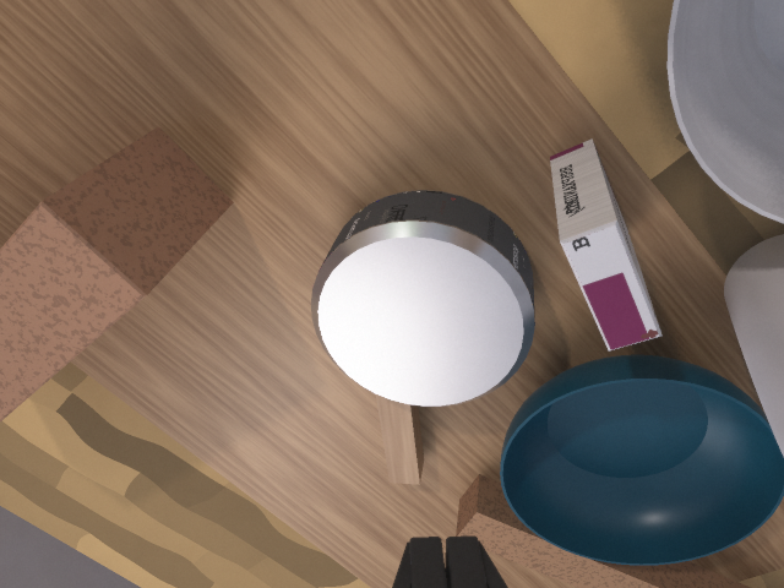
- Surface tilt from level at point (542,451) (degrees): 35°
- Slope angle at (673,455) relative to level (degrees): 0°
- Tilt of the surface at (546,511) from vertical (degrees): 19°
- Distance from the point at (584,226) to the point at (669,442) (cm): 15.6 centimeters
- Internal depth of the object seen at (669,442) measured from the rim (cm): 3.2 centimeters
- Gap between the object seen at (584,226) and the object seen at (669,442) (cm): 3.6 centimeters
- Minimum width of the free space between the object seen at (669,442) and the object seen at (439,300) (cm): 1.4 centimeters
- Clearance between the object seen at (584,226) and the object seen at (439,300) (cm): 2.1 centimeters
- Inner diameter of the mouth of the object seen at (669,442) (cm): 10.6 centimeters
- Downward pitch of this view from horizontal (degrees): 56°
